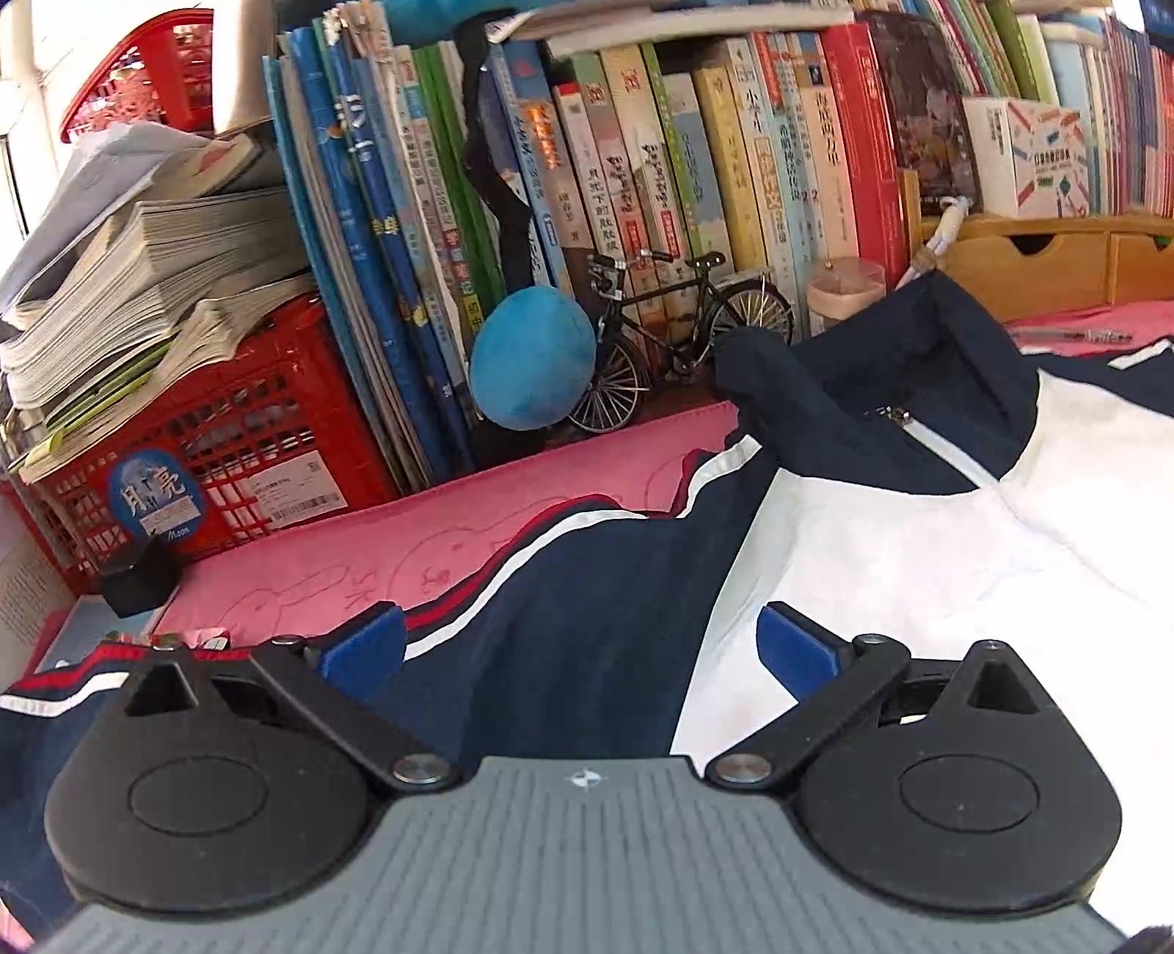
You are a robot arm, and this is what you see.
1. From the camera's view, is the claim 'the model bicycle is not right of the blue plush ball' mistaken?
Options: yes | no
yes
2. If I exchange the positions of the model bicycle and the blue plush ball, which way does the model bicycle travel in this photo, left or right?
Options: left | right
left
